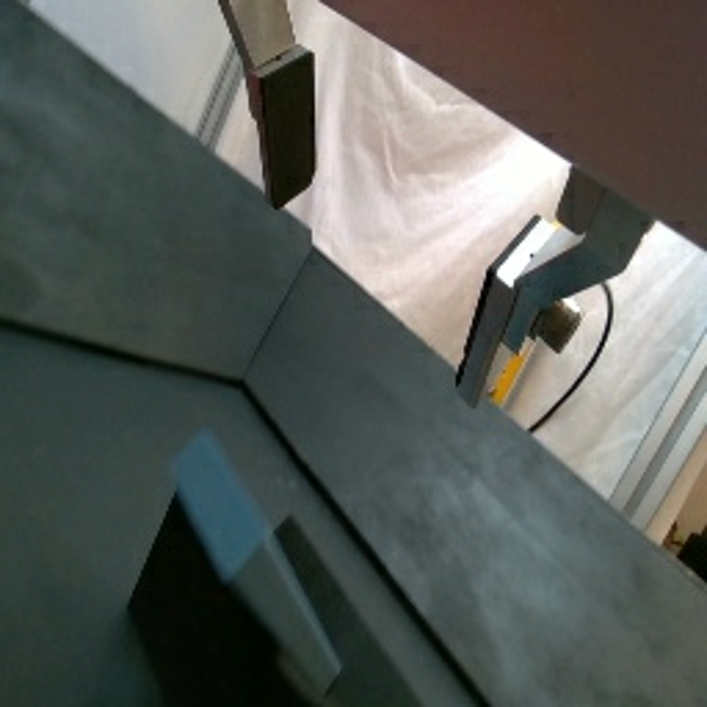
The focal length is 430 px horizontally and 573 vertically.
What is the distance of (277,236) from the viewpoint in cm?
59.2

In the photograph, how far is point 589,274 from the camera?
0.306ft

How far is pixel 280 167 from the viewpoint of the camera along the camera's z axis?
14.2 centimetres

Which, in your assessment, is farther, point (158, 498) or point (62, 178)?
point (62, 178)

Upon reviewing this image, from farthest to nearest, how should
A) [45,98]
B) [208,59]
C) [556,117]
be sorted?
[208,59] > [45,98] > [556,117]

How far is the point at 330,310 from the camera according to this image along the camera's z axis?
1.895 ft

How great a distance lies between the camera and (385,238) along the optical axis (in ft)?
2.358

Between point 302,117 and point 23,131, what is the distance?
1.073 feet

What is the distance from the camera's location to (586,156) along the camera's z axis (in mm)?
68

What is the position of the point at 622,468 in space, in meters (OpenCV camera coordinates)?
(0.320, 0.097, 0.495)

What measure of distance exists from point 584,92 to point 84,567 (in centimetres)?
25.4

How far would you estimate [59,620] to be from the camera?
192 mm

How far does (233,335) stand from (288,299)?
4.27 inches

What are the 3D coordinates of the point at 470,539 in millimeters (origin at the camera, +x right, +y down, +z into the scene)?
(116, 127, 398)

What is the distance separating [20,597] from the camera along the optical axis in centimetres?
18.9

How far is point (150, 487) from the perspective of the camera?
29.3 centimetres

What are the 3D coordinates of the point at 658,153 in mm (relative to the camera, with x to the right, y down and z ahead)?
(45, -22, 61)

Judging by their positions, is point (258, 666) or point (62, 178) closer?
point (258, 666)

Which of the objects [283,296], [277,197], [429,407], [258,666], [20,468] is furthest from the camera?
[283,296]

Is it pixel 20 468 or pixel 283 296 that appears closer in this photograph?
pixel 20 468

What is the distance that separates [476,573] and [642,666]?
0.133 meters

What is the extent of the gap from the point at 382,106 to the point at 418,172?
0.134 meters

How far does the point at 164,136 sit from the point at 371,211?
372 mm
